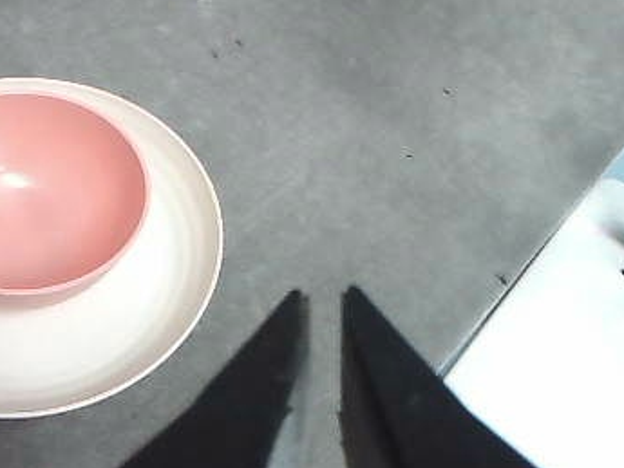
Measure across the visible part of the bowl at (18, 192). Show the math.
True size ≈ 11.1 cm
Edge pixels: (18, 94), (18, 291)
Size in the image = 291 - 94 = 197 px
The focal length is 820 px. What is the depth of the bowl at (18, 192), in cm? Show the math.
Distance from the camera = focal length · true size / size in the image = 820 · 11.1 / 197 = 46.2 cm
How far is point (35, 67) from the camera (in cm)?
53.3
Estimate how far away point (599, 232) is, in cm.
59.7
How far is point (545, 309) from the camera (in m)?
0.537
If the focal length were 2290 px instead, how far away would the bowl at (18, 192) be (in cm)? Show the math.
Distance from the camera = focal length · true size / size in the image = 2290 · 11.1 / 197 = 129.0 cm
